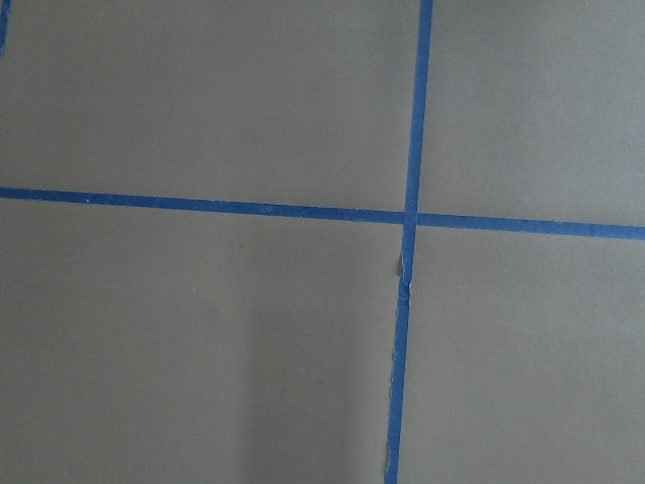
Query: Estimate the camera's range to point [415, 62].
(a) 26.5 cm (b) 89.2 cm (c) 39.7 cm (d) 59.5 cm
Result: c
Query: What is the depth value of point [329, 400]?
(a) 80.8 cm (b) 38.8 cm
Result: b
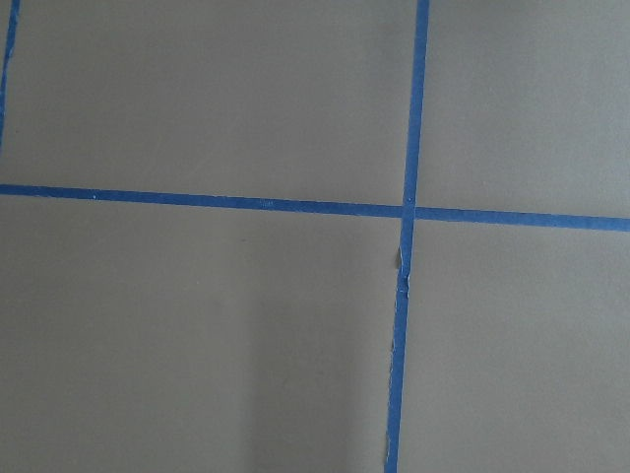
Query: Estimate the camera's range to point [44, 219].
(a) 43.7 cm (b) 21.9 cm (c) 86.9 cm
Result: a
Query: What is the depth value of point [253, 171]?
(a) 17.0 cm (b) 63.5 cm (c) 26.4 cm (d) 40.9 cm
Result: d
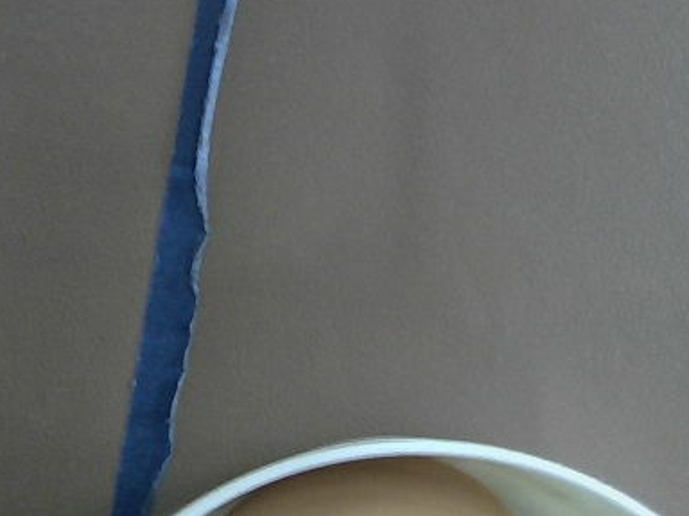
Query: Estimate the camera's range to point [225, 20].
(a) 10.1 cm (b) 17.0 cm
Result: b
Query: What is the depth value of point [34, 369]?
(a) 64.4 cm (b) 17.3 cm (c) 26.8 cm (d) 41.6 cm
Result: b
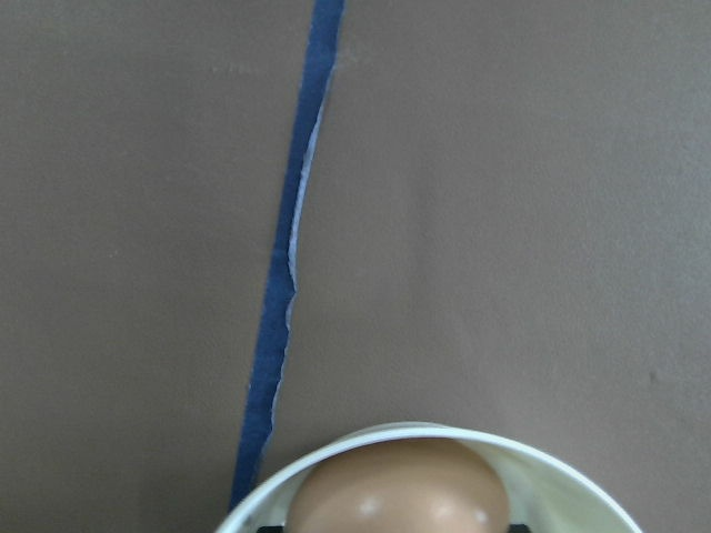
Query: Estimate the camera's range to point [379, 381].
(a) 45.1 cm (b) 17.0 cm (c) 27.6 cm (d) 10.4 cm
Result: b
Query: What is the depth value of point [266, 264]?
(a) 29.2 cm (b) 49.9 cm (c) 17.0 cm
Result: c
